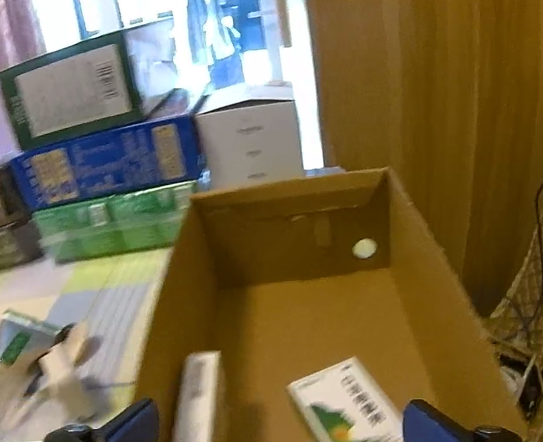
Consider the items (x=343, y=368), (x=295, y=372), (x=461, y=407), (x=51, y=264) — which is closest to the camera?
(x=461, y=407)

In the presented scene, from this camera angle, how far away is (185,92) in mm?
663

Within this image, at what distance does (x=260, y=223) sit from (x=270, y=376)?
0.537 ft

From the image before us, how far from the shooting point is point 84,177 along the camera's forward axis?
582 millimetres

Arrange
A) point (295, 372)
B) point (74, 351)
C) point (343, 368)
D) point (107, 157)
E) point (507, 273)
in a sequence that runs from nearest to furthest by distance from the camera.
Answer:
1. point (343, 368)
2. point (295, 372)
3. point (74, 351)
4. point (107, 157)
5. point (507, 273)

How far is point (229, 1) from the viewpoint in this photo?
1979mm

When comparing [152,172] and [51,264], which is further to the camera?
[51,264]

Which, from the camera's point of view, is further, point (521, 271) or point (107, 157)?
point (521, 271)

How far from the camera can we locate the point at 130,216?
0.60 metres

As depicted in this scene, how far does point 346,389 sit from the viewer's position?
300mm

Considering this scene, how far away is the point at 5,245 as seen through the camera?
2.080ft

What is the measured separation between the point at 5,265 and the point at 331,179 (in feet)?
1.84

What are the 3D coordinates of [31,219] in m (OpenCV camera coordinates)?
(-0.381, -0.016, 0.638)

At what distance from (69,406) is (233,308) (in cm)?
21.0

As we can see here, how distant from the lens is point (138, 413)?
11.0cm

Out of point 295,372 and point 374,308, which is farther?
point 374,308

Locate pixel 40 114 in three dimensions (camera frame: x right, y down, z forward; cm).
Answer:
(-31.0, -15.6, 53.5)

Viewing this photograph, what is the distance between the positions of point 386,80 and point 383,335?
473mm

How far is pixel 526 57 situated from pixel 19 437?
0.97 metres

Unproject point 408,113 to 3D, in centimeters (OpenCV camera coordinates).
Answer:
(24.0, -19.7, 75.0)

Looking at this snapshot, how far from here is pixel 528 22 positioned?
0.66 metres

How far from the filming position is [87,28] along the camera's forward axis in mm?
1535

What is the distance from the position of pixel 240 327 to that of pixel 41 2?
1.50 metres
